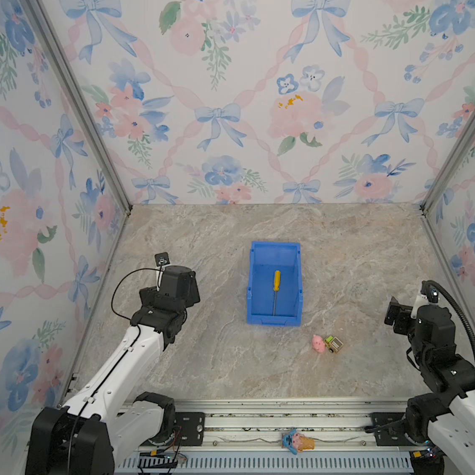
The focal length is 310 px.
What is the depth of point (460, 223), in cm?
105.8
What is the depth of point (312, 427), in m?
0.772
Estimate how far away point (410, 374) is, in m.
0.841
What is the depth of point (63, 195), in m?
0.870
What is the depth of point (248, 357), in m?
0.868
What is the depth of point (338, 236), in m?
1.138
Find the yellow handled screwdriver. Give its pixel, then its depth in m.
(278, 276), 1.010 m
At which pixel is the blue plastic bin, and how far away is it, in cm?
(265, 306), 95.2 cm
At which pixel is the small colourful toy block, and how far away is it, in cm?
(333, 345), 85.2 cm
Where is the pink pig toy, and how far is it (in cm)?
(317, 343), 86.1 cm
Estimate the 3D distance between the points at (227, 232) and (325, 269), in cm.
37.5
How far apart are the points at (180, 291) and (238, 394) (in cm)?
34.8
